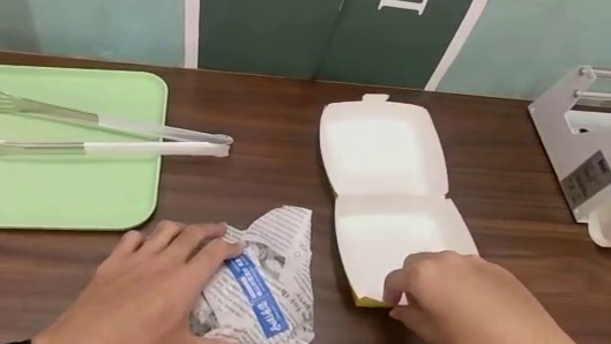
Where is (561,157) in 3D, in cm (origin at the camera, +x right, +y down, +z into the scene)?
(28.1, -1.9, 62.0)

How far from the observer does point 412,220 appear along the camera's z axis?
518mm

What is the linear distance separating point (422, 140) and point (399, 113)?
1.63 inches

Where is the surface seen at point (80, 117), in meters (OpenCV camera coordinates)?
(-0.233, -0.062, 0.528)

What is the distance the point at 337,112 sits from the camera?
569 mm

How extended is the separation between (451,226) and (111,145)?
13.35 inches

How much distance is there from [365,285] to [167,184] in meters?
0.224

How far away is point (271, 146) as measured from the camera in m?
0.585

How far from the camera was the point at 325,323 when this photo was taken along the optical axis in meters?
0.482

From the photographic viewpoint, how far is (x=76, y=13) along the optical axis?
55.4cm

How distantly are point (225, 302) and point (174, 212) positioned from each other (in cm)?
12.7

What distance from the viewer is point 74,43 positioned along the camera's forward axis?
59.6 centimetres

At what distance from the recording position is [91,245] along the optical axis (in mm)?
469

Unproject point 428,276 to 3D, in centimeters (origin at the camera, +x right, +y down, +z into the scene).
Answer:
(8.2, 7.8, 37.7)

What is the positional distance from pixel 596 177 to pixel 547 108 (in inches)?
4.71

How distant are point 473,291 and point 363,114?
26.6 centimetres

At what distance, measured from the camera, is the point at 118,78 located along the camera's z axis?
562 millimetres

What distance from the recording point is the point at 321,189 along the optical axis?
0.553 m
